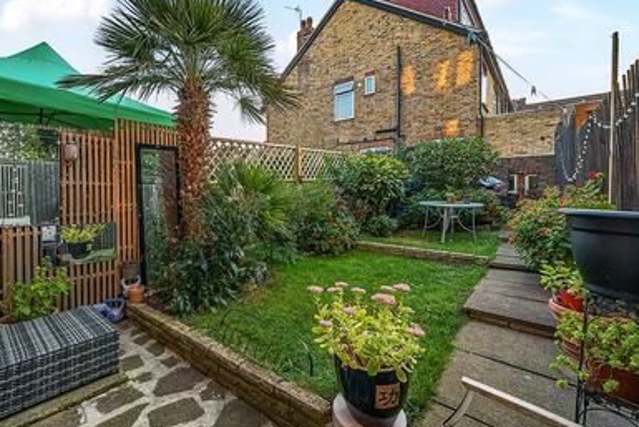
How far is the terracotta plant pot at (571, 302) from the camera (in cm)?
235.8
